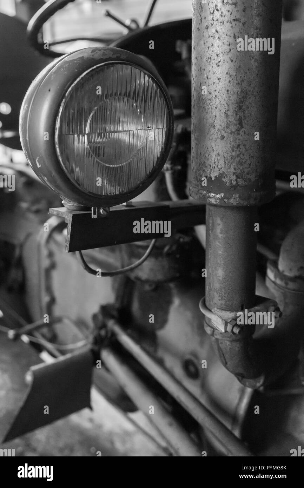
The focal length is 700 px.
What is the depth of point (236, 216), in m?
0.835
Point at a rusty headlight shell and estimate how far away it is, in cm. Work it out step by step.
Location: (97, 126)
Opposite edges: (80, 204), (113, 48)
Apparent size = sqrt((113 - 80)^2 + (204 - 48)^2) = 159 px
True size: about 18.0 cm
Distance from the camera = focal length * true size / apparent size = 700 * 18.0 / 159 = 79.2 cm
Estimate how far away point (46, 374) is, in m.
1.154
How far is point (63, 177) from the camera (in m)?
0.778
